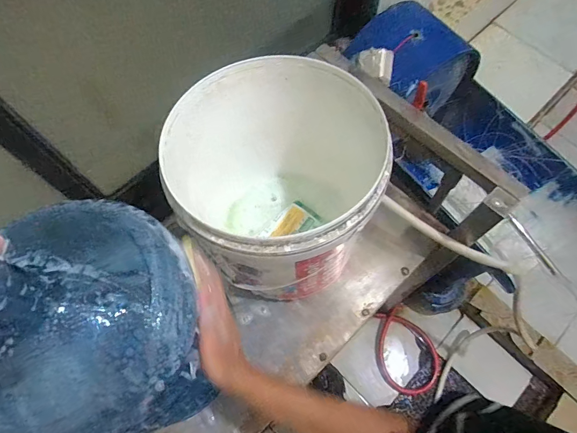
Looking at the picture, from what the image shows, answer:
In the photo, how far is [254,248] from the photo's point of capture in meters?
0.441

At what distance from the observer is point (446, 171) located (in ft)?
2.155

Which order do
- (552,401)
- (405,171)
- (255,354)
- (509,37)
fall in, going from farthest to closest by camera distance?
(509,37) → (552,401) → (405,171) → (255,354)

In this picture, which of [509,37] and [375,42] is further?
[509,37]

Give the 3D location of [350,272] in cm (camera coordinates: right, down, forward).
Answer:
(12.5, 11.2, 75.4)

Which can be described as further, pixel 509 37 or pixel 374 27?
pixel 509 37

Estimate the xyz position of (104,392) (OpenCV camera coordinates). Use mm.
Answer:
(-165, 158, 337)

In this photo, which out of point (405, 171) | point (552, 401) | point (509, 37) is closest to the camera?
point (405, 171)

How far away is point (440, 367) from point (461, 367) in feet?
0.243

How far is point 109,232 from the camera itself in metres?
0.390

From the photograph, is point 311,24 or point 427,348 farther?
point 427,348

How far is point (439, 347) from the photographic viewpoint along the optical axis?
1.377 meters

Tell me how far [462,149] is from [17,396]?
0.651 metres

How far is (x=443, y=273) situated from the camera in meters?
1.421

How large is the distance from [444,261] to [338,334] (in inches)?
34.02

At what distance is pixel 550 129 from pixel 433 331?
1.306 meters

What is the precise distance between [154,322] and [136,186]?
41.6cm

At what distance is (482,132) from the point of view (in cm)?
92.1

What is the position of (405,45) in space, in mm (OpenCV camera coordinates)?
(251, -366, 805)

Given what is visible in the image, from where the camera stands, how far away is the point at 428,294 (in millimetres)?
1420

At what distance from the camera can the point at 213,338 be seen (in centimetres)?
41.4

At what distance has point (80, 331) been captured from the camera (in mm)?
333

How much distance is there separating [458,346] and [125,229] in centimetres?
133.1
